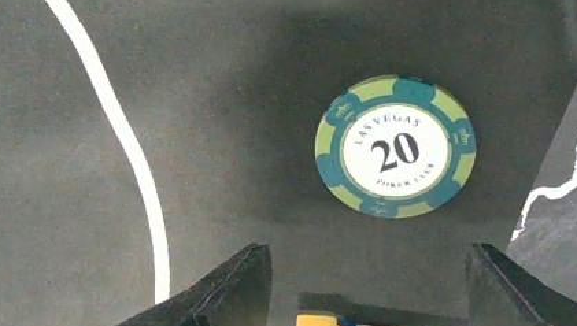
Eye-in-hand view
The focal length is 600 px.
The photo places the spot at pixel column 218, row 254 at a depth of 6.9 inches.
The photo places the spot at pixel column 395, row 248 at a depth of 6.5 inches.
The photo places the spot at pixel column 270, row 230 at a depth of 6.6 inches.
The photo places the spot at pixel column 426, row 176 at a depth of 5.9 inches.
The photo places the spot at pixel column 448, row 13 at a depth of 5.1 inches.
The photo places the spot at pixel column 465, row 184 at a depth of 6.0 inches.
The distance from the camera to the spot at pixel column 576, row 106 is 5.4 inches.
